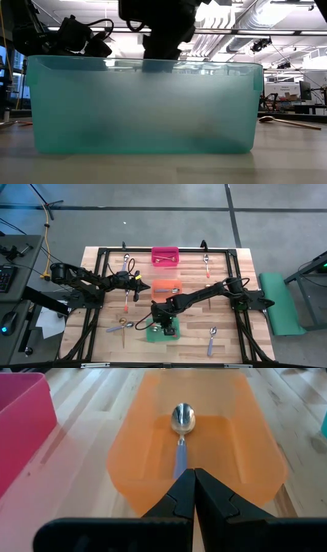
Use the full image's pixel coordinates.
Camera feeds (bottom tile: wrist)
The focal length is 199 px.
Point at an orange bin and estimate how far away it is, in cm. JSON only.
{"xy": [249, 411], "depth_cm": 21.5}
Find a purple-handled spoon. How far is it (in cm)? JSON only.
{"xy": [182, 423], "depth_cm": 26.3}
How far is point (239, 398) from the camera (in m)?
0.256
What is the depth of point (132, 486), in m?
0.134
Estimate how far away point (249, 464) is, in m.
0.210
